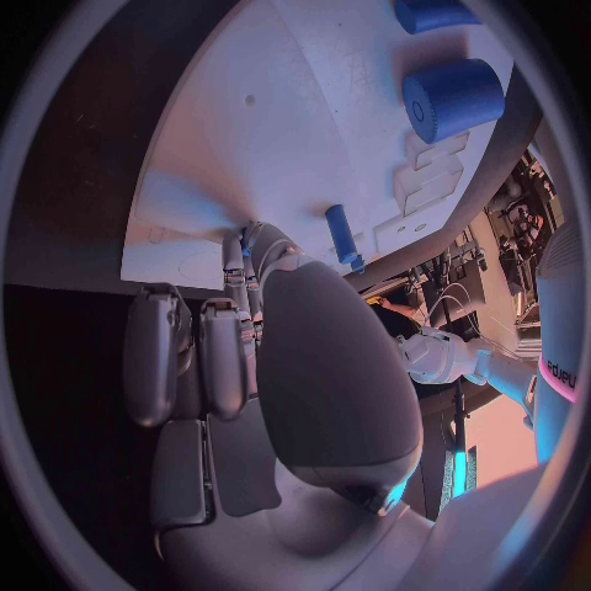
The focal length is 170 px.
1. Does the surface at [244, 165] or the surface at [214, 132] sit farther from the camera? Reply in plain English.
The farther one is the surface at [244, 165].
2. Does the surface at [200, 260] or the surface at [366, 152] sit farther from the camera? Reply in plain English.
The farther one is the surface at [200, 260].
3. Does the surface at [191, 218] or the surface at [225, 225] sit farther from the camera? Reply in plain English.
The farther one is the surface at [225, 225].
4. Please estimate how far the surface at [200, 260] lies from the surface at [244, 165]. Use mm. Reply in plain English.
approx 109 mm
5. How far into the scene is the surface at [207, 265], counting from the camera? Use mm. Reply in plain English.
177 mm, roughly.
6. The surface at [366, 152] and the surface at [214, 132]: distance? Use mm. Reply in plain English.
Best guess: 100 mm.
